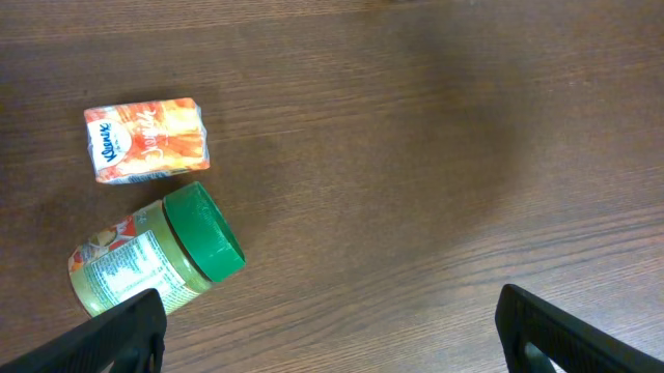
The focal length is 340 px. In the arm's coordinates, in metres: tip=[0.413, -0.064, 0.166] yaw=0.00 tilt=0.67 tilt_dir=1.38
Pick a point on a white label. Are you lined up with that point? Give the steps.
White label: at (109, 135)
Spot straight below the gripper: (298, 273)
Error right in the picture ≈ -0.137 m
Error up in the picture ≈ 0.095 m
Picture right, in the arm's axes = (cos(yaw), sin(yaw)) = (cos(0.00), sin(0.00)) = (1.000, 0.000)
Picture up, in the arm's axes = (-sin(yaw), cos(yaw)) = (0.000, 1.000)
Move = error right × picture right + error up × picture up = -0.137 × (1.000, 0.000) + 0.095 × (0.000, 1.000) = (-0.137, 0.095) m
Goal = tip + move = (0.413, -0.064) + (-0.137, 0.095) = (0.276, 0.031) m
Distance to move = √((-0.137)² + 0.095²) = 0.167 m
Lined up (within 0.02 m)? 0.167 ≥ 0.02, so no
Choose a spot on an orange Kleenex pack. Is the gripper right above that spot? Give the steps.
Orange Kleenex pack: at (146, 144)
Spot straight below the gripper: (298, 273)
Error right in the picture ≈ -0.111 m
Error up in the picture ≈ 0.090 m
Picture right, in the arm's axes = (cos(yaw), sin(yaw)) = (cos(0.00), sin(0.00)) = (1.000, 0.000)
Picture up, in the arm's axes = (-sin(yaw), cos(yaw)) = (0.000, 1.000)
Move = error right × picture right + error up × picture up = -0.111 × (1.000, 0.000) + 0.090 × (0.000, 1.000) = (-0.111, 0.090) m
Goal = tip + move = (0.413, -0.064) + (-0.111, 0.090) = (0.302, 0.026) m
Distance to move = √((-0.111)² + 0.090²) = 0.143 m
Lined up (within 0.02 m)? 0.143 ≥ 0.02, so no
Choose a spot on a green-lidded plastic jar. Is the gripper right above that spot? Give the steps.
Green-lidded plastic jar: at (169, 250)
Spot straight below the gripper: (298, 273)
Error right in the picture ≈ -0.077 m
Error up in the picture ≈ 0.016 m
Picture right, in the arm's axes = (cos(yaw), sin(yaw)) = (cos(0.00), sin(0.00)) = (1.000, 0.000)
Picture up, in the arm's axes = (-sin(yaw), cos(yaw)) = (0.000, 1.000)
Move = error right × picture right + error up × picture up = -0.077 × (1.000, 0.000) + 0.016 × (0.000, 1.000) = (-0.077, 0.016) m
Goal = tip + move = (0.413, -0.064) + (-0.077, 0.016) = (0.336, -0.048) m
Distance to move = √((-0.077)² + 0.016²) = 0.079 m
Lined up (within 0.02 m)? 0.079 ≥ 0.02, so no
